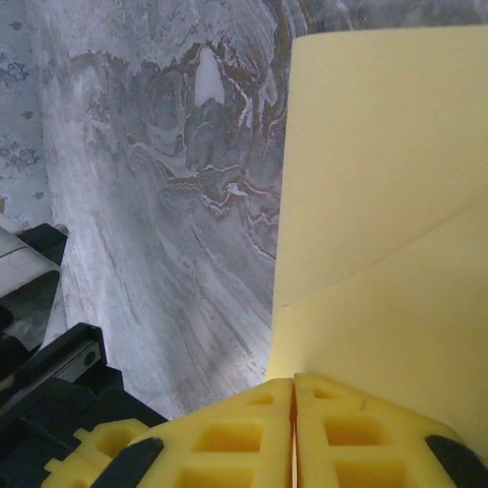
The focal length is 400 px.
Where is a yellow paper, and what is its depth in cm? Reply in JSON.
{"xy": [446, 273], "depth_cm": 6.3}
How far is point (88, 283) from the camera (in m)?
0.381
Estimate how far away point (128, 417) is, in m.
0.134
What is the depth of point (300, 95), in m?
0.085
